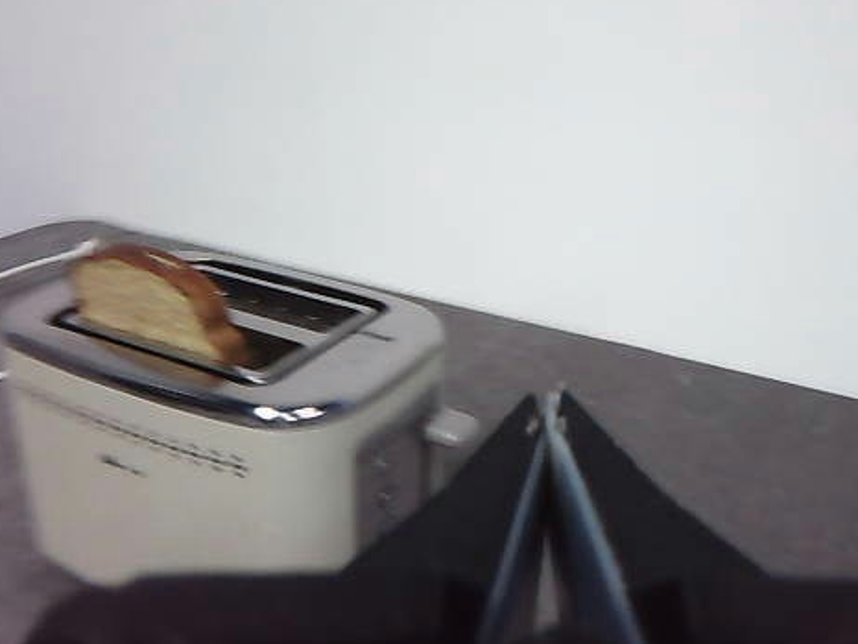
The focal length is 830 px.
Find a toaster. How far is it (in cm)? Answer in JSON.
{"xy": [170, 460], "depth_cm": 43.8}
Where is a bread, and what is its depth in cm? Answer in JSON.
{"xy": [137, 292], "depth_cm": 46.0}
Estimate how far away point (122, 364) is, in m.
0.44
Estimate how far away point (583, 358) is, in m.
0.84
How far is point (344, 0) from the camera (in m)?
0.87
